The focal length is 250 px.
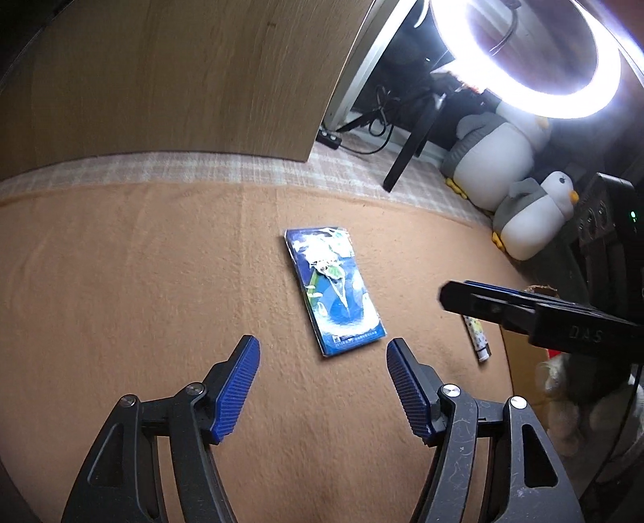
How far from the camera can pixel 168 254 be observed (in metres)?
0.165

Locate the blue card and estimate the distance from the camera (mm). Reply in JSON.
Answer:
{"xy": [331, 290], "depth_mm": 198}

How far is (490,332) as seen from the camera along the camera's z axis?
26.3 centimetres

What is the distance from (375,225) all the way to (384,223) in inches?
0.60

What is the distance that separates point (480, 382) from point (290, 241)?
0.252 m

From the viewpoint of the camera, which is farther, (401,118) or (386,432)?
(401,118)

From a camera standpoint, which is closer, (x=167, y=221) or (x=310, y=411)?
(x=310, y=411)

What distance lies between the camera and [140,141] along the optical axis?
187 millimetres

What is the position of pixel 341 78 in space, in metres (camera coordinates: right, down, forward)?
(0.026, -0.281, 0.272)

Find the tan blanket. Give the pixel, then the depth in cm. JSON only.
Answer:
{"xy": [141, 281], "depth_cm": 14.7}

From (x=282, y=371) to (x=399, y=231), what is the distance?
202 millimetres

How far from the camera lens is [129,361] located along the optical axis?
120 millimetres

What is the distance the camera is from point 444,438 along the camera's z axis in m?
0.053

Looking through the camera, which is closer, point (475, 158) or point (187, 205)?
point (187, 205)

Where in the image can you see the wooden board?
(181, 72)

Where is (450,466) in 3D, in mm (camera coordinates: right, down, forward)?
(31, 47, 41)

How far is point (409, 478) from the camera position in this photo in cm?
14.6

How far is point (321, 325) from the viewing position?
18.1 centimetres

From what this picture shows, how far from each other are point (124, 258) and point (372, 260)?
22.2 centimetres

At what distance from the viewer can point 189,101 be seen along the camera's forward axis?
0.176m
